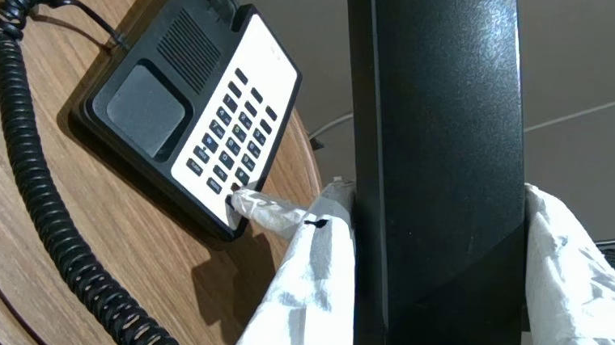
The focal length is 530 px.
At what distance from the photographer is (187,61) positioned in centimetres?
43.3

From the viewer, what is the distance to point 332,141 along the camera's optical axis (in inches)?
42.34

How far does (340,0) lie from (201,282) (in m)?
0.422

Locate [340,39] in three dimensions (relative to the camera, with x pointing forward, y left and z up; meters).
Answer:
(0.780, -0.052, 0.190)

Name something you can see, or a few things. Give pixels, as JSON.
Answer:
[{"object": "glossy black phone handset", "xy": [436, 90]}]

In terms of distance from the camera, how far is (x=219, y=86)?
46.0cm

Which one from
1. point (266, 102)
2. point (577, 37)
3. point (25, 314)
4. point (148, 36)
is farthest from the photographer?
point (577, 37)

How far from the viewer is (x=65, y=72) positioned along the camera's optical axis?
392mm

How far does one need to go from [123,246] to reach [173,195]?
5.0cm

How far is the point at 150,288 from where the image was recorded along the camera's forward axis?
0.396m

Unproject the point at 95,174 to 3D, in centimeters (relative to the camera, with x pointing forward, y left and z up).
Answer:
(38.5, 14.1, -0.2)

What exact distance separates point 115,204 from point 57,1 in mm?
142

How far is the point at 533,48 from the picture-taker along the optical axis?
81.9 cm

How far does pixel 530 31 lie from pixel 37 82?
675mm

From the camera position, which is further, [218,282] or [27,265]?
[218,282]

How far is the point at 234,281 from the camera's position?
47.2 centimetres

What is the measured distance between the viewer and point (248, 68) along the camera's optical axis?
0.495 meters

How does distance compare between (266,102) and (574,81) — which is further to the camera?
(574,81)
